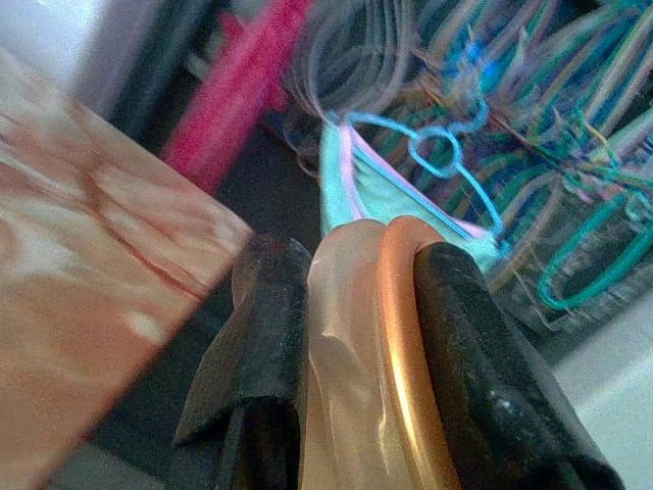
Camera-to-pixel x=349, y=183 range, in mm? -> 510
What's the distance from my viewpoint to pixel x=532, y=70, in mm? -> 481
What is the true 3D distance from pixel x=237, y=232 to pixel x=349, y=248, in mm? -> 304
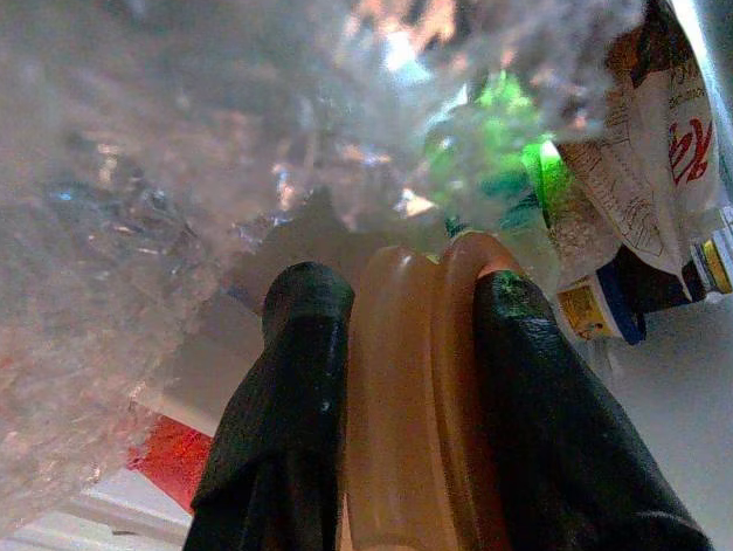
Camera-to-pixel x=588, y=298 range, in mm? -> 366
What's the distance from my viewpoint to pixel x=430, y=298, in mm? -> 85
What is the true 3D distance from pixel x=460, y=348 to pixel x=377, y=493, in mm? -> 25
